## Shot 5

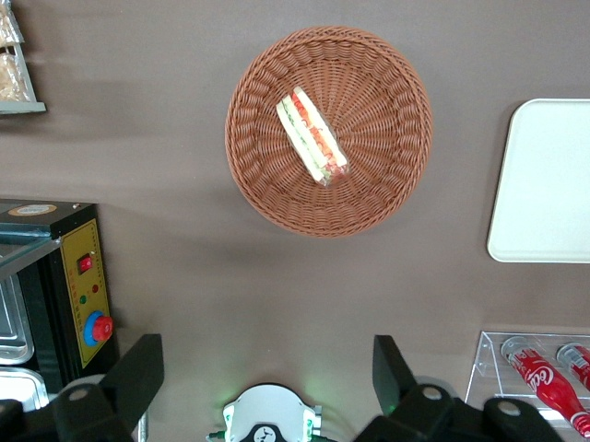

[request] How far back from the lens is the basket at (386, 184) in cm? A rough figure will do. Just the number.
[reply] 56
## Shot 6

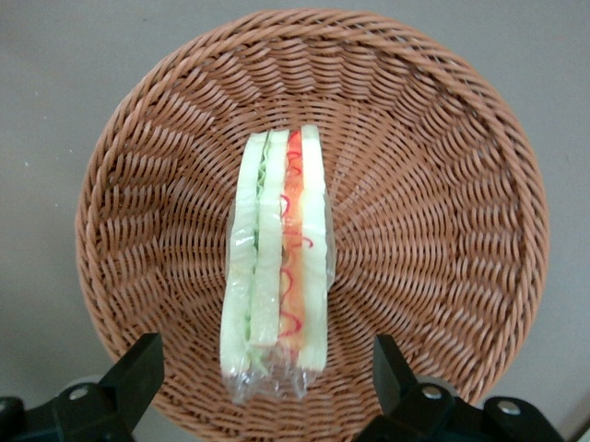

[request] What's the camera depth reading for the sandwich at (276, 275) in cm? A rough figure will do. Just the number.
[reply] 17
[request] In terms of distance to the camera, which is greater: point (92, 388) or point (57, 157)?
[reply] point (57, 157)
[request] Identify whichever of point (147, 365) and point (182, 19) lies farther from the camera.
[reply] point (182, 19)
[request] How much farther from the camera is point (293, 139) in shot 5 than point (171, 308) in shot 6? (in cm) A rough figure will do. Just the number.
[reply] 21
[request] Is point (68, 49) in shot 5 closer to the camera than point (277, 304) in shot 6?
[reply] No
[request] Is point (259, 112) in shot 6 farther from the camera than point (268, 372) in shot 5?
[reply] No
